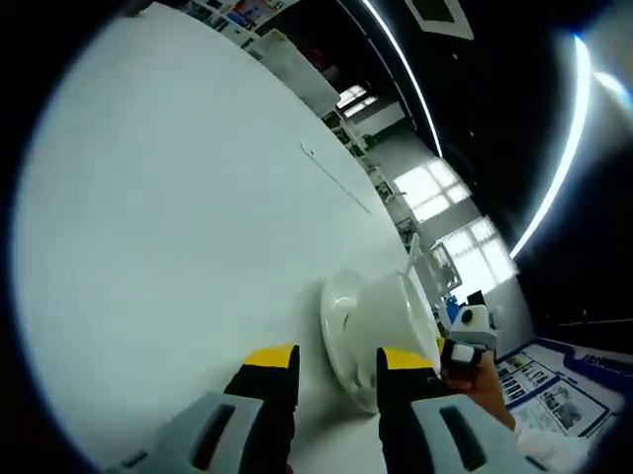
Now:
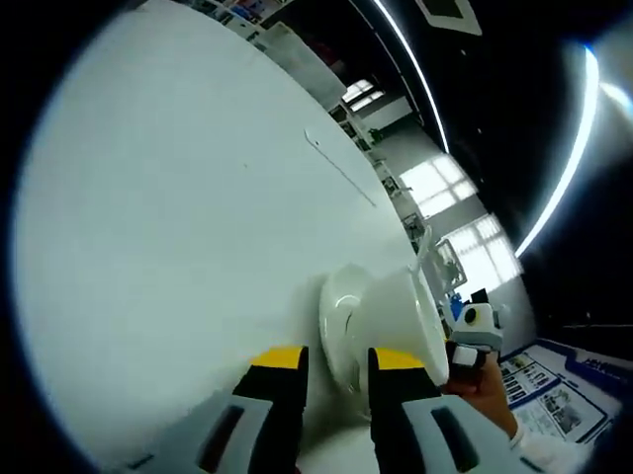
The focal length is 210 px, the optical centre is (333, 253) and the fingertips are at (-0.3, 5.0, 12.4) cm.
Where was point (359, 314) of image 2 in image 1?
[356, 316]
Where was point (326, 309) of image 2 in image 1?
[326, 312]
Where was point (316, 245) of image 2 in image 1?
[313, 251]
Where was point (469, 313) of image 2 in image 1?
[465, 315]
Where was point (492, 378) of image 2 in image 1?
[487, 375]
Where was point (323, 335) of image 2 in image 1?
[326, 336]
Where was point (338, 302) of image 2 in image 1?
[335, 304]
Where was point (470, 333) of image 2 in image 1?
[466, 332]
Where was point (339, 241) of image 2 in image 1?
[335, 247]
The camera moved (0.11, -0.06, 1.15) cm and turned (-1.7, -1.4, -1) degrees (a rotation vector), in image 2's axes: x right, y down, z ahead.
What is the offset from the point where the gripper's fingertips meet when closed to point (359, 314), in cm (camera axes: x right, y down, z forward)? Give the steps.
Same point in image 1: (356, 316)
Lens distortion: small
Corrected for the turn = (356, 316) rotated by (1.7, 1.4, 1) degrees = (360, 310)
Shift in y = 310 − 314 = -4 px, too small to triangulate
Depth by eye ≈ 13.9 cm
Right of the camera ≈ 1.8 cm
Down from the camera ≈ 4.2 cm
From the fingertips = (right, down, depth) − fingertips = (1.8, 4.2, 13.9) − (-0.3, 5.0, 12.4) = (2.1, -0.8, 1.5) cm
Is that point where the fingertips would close? maybe
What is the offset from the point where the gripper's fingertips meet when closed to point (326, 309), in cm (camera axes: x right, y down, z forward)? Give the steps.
Same point in image 1: (326, 312)
Lens distortion: small
Corrected for the turn = (326, 312) rotated by (1.7, 1.4, 1) degrees = (330, 305)
Shift in x = 330 − 326 = 4 px, too small to triangulate
Depth by eye ≈ 14.2 cm
Right of the camera = (x − centre x) × depth / focal length = (326 − 333) × 14.2 / 210 = -0.5 cm
Down from the camera = (y − centre y) × depth / focal length = (309 − 253) × 14.2 / 210 = 3.8 cm
From the fingertips = (right, down, depth) − fingertips = (-0.5, 3.8, 14.2) − (-0.3, 5.0, 12.4) = (-0.2, -1.2, 1.8) cm
Is that point where the fingertips would close? no
